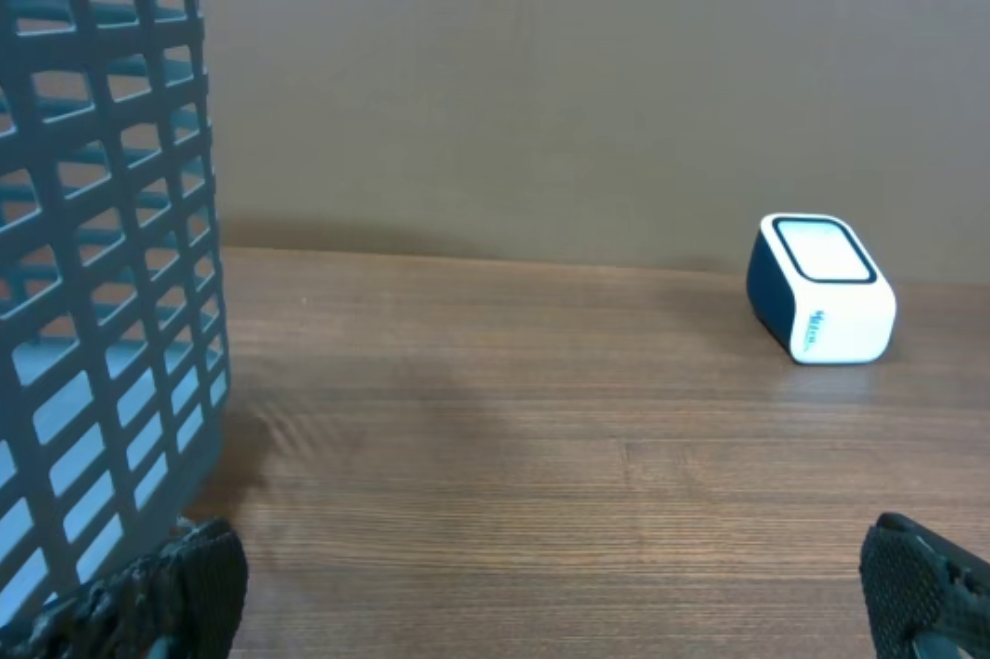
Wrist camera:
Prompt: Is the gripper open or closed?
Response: Open

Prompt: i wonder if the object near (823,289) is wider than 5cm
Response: yes

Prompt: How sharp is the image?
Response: Slightly soft and blurry

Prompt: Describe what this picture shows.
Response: A blue-grey plastic basket with a grid of holes stands at the left of a brown wood-grain surface, with a small white and dark blue box-shaped object at the right near a plain wall and dark gripper fingertips at the bottom corners.

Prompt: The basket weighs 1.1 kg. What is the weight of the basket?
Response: 1.1 kg

